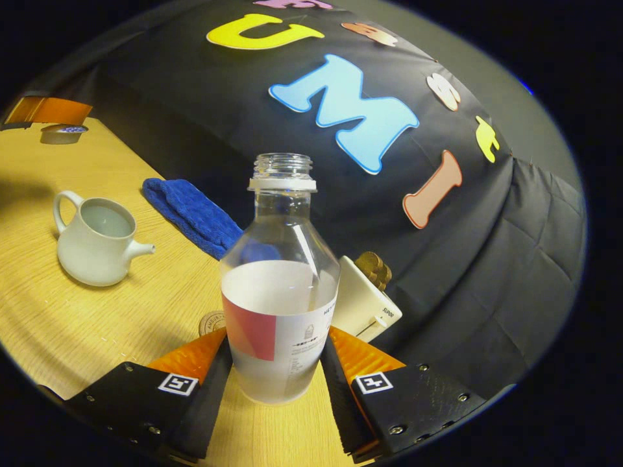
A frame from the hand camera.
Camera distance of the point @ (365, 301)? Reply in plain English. I'd estimate 31.1 centimeters.
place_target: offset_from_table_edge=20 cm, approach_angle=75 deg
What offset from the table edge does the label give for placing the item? The label gives an offset of 20 cm from the table edge.
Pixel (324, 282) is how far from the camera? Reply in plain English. Close to 8.5 centimeters.
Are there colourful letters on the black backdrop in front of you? Yes, several colourful letters.
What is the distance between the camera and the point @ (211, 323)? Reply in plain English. Its depth is about 18.6 centimeters.
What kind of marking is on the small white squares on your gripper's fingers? They have black-and-white, blocky square marker patterns.
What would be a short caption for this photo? Gripper holding a clear bottle over a table
